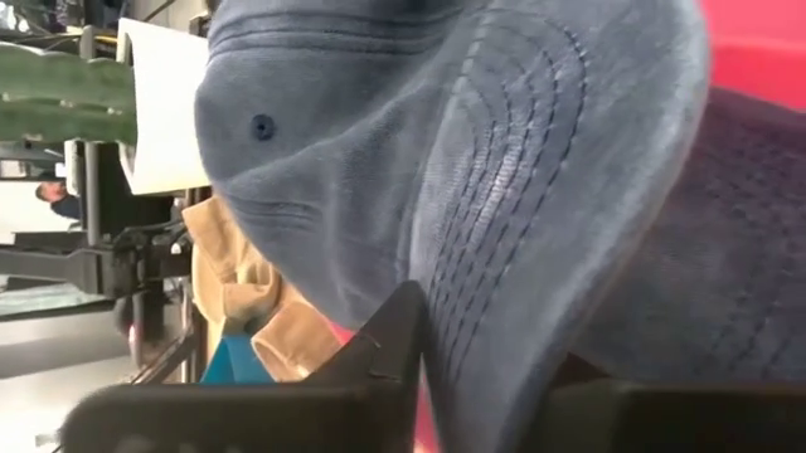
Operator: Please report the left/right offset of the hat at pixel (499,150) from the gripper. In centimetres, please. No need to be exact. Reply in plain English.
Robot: Compared with the fingertips, the hat at pixel (499,150) sits off to the side by 1 cm to the right.
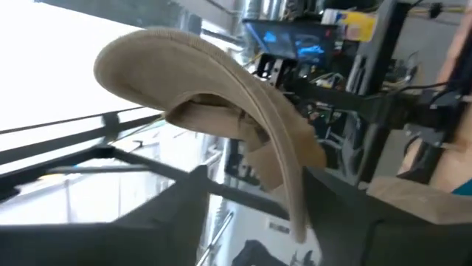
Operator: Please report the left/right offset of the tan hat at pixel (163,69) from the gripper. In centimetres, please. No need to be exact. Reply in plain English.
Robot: Compared with the fingertips, the tan hat at pixel (163,69) sits off to the side by 5 cm to the left.
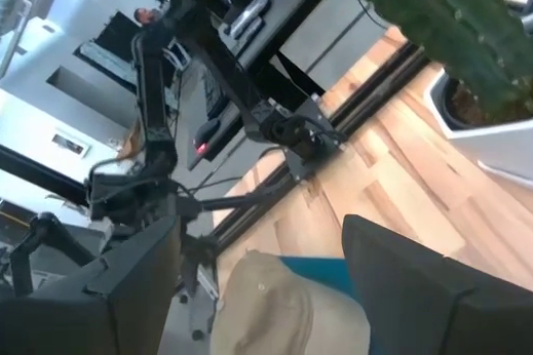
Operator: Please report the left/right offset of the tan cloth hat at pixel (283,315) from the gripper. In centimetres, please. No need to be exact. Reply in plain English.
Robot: Compared with the fingertips, the tan cloth hat at pixel (283,315) sits off to the side by 5 cm to the right.
